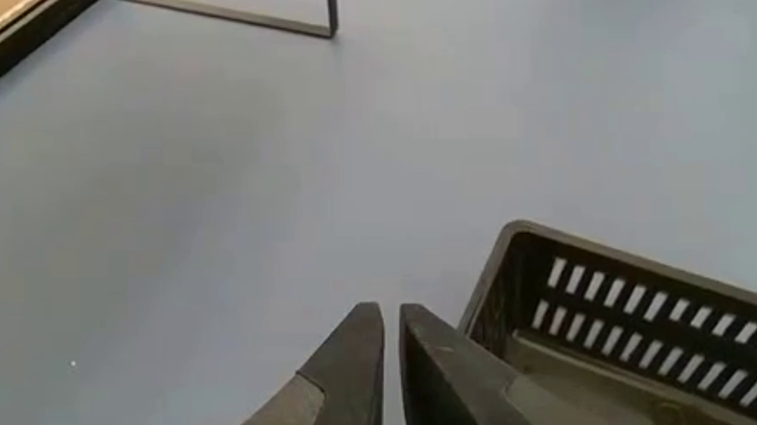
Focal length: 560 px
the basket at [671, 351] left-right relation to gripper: Right.
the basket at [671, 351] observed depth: 20.8 cm.
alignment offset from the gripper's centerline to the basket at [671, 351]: Right 11.5 cm and down 5.7 cm.
